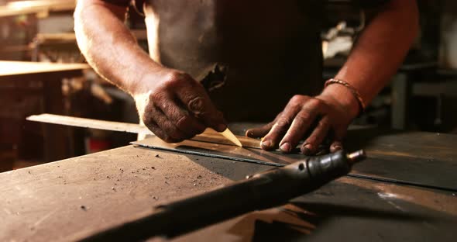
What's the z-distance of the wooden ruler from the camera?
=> 107.5 cm
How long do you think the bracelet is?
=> 7.0 cm
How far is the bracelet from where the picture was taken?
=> 108.9 cm
